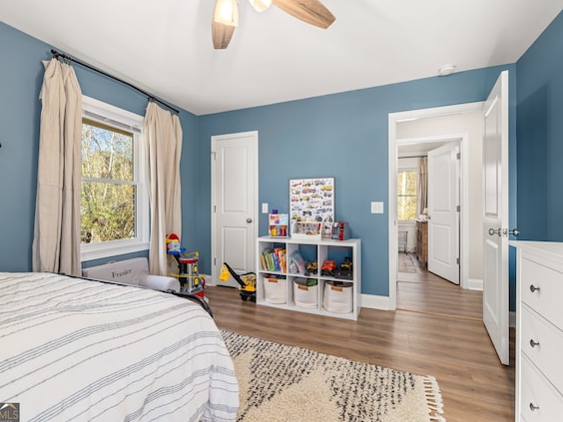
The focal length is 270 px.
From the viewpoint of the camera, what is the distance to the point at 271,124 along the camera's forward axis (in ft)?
11.8

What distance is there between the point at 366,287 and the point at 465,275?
5.49ft

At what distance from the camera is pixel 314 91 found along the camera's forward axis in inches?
126

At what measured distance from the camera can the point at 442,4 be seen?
5.97 ft

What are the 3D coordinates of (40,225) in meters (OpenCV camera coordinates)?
(-1.86, 0.12, 2.05)

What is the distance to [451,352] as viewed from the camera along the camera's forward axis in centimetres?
213

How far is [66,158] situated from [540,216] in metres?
3.85

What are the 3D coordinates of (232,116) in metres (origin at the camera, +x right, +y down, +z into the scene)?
(-0.70, -1.34, 3.81)

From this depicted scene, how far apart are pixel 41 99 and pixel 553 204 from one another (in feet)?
13.0

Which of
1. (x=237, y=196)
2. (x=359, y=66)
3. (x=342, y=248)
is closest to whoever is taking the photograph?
(x=359, y=66)

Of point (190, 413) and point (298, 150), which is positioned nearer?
point (190, 413)

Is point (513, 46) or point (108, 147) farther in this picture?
point (108, 147)

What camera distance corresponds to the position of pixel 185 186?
375 centimetres

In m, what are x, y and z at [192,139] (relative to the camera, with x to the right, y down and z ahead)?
(-1.30, -1.04, 3.89)

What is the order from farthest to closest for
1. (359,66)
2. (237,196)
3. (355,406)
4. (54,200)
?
(237,196), (359,66), (54,200), (355,406)

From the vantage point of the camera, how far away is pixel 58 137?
216 centimetres

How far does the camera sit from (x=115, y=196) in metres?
2.89

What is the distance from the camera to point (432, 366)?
1.94 metres

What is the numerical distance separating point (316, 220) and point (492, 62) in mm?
2275

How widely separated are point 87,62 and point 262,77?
164 centimetres

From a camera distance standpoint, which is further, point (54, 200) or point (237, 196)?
point (237, 196)

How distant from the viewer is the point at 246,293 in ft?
10.8

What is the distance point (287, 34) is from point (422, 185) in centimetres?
530
